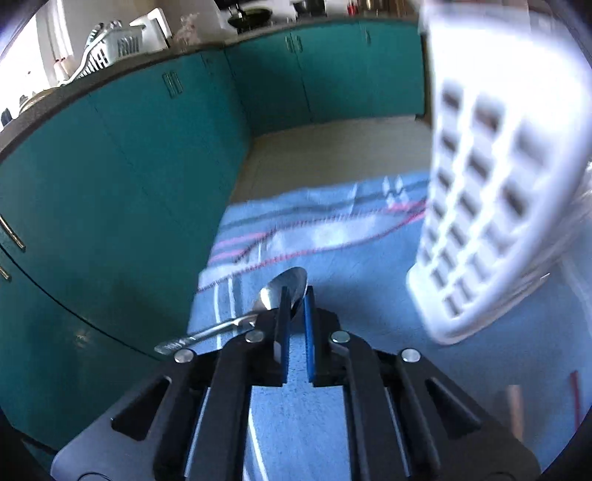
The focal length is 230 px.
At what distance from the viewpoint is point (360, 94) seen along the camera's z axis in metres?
1.275

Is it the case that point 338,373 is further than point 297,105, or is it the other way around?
point 297,105

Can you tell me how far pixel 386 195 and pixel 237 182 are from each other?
1.081 meters

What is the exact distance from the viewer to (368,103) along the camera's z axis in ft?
4.345

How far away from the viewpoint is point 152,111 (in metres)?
0.524

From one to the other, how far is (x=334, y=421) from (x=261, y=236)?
0.159 m

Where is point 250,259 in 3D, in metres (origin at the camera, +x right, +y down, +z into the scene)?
(-0.038, 0.020, 0.189)

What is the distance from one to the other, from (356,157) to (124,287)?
1178 mm

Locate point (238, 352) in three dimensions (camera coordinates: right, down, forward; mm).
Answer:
(-20, 40, 68)

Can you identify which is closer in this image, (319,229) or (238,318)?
(238,318)

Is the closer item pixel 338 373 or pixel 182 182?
pixel 338 373

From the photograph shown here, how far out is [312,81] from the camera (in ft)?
4.019

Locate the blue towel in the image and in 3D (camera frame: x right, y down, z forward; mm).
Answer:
[355,281], at (42, 33, 156)

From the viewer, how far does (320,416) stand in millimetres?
103

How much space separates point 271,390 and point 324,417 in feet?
0.124

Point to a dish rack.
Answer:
[107, 52]

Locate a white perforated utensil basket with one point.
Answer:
(496,192)

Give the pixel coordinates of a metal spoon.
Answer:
[274,296]

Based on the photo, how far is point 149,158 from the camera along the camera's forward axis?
52.9 cm

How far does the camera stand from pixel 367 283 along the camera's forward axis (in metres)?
0.153

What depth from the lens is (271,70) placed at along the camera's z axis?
1158 millimetres
